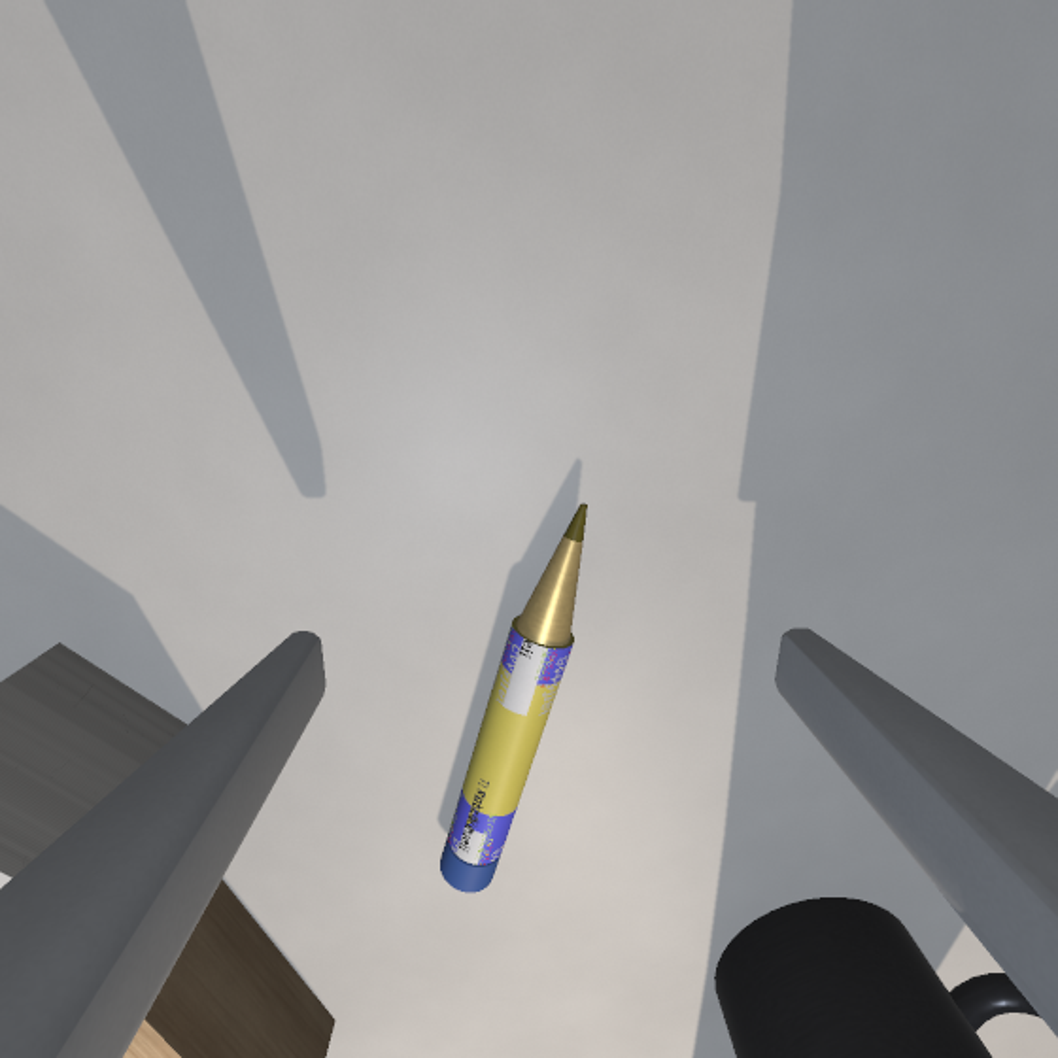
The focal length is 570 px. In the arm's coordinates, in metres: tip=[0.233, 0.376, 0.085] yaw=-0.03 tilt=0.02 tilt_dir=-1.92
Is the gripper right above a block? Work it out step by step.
Block: at (67, 749)
Spot straight below the gripper: (548, 619)
Error right in the image ≈ -0.120 m
Error up in the image ≈ -0.030 m
Image right, in the arm's axes = (cos(yaw), sin(yaw)) = (cos(-0.03), sin(-0.03)) = (1.000, -0.030)
Image up, in the arm's axes = (-sin(yaw), cos(yaw)) = (0.030, 1.000)
Move = error right * image right + error up * image up = -0.120 * (1.000, -0.030) + (-0.030) * (0.030, 1.000) = (-0.121, -0.026) m
Target = tip + move = (0.233, 0.376) + (-0.121, -0.026) = (0.112, 0.350) m
Distance to move = sqrt((-0.121)^2 + (-0.026)^2) = 0.124 m
Lined up (within 0.02 m)? 0.124 >= 0.02, so no
